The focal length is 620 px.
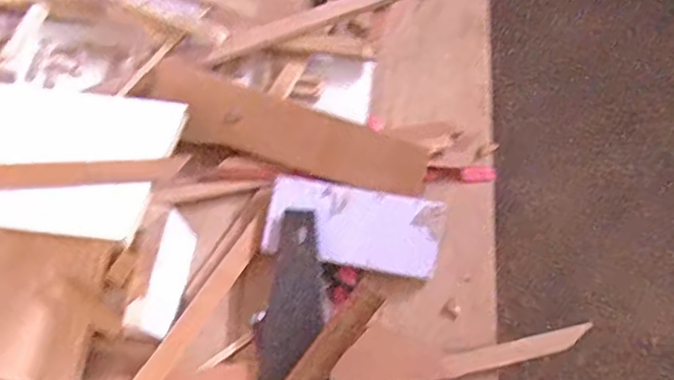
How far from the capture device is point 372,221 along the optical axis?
27.46 inches

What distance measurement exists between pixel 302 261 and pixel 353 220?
74mm

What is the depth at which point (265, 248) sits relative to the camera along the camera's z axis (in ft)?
2.297

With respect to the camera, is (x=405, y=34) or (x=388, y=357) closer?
(x=388, y=357)

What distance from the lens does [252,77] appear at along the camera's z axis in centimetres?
75.7

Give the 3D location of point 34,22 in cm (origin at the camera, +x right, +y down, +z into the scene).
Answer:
(-37.1, -20.6, 75.9)

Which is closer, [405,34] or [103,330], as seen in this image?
[103,330]

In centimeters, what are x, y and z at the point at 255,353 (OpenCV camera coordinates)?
(-8.8, 17.7, 66.9)

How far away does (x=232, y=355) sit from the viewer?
2.176 ft

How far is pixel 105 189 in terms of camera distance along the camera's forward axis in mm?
606

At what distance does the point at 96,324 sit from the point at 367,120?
1.235 feet

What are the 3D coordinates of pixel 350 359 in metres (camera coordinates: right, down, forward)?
(0.015, 0.184, 0.672)

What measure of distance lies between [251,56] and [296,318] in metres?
0.318

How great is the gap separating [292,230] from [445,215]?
17.4 cm

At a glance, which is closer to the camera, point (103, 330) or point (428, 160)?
point (103, 330)

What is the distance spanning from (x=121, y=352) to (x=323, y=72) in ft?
1.282

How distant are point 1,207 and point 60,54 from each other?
0.869 ft

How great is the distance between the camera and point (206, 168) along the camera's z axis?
0.715 m

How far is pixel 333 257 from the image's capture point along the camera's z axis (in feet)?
2.287

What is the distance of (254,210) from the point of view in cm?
70.6

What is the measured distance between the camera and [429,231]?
27.47 inches
